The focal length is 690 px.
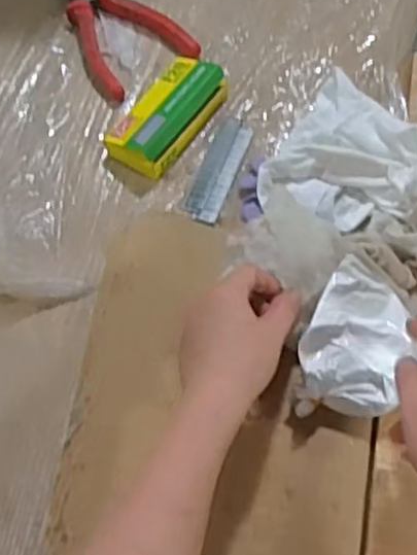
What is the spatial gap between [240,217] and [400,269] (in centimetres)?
15.1

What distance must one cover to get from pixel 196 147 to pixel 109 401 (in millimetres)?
250

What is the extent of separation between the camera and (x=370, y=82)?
67.5 centimetres

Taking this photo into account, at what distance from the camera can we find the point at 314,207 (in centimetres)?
60.4

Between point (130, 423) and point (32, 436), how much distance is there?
0.074 metres

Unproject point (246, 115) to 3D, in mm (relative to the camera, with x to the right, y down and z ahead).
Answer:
(38, -160, 676)

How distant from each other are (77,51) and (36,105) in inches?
3.09

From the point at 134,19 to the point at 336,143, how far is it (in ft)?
0.866

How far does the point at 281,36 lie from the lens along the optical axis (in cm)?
71.6

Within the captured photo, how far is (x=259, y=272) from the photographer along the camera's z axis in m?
0.524

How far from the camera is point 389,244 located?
22.51 inches

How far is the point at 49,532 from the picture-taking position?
0.525 meters

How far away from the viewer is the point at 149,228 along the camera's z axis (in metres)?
0.630

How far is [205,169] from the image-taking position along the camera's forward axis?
0.653m

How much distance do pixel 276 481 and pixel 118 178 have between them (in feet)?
1.015

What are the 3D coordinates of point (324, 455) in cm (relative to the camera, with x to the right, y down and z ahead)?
(9.1, 13.7, 53.7)

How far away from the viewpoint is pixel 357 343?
1.752 ft

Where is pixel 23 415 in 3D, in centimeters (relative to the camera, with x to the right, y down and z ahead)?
(-14.2, 10.6, 56.2)
